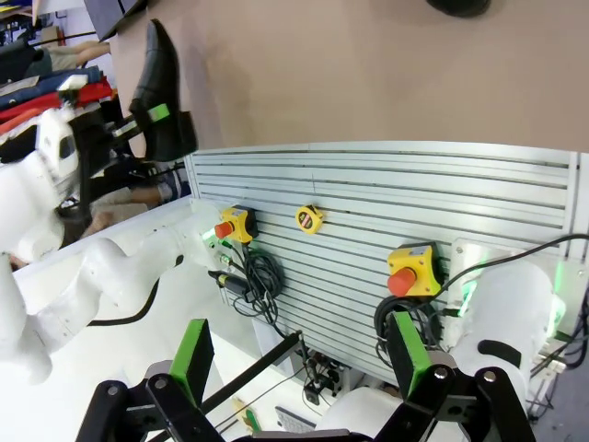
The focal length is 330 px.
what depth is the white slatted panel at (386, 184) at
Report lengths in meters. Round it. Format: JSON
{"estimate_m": 0.57}
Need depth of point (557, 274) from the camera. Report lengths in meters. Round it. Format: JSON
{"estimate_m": 0.39}
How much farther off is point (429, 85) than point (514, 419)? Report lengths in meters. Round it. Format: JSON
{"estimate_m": 0.25}
